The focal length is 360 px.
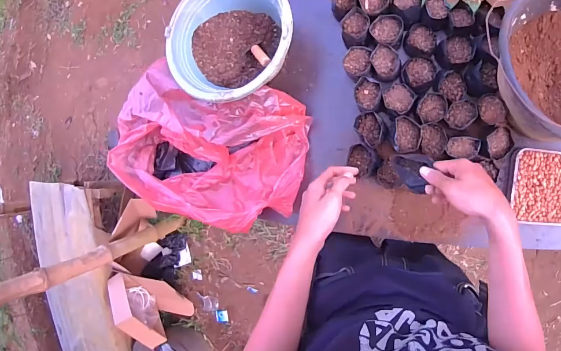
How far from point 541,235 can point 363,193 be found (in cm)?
39.5

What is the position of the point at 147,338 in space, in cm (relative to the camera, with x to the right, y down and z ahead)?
(-61.1, 71.9, 137.8)

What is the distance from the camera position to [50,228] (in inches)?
57.64

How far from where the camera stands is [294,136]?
72.1cm

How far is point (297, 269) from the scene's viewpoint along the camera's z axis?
466 mm

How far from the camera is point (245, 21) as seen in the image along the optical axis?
72.1 cm

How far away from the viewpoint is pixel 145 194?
73.1cm

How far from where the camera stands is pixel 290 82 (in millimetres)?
745

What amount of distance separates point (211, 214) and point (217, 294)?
109.8cm

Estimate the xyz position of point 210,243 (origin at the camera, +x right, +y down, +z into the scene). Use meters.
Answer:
(-0.335, 0.321, 1.636)

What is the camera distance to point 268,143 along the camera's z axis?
2.418ft

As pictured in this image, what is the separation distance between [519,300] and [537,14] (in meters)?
0.498

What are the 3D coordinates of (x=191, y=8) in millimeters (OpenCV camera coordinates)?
(-194, -325, 647)

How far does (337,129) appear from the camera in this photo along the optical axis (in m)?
0.748

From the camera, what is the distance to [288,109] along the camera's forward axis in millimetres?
674

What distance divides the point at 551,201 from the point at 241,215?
619 millimetres

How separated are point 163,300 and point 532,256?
65.91 inches

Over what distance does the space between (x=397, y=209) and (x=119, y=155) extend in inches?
23.98
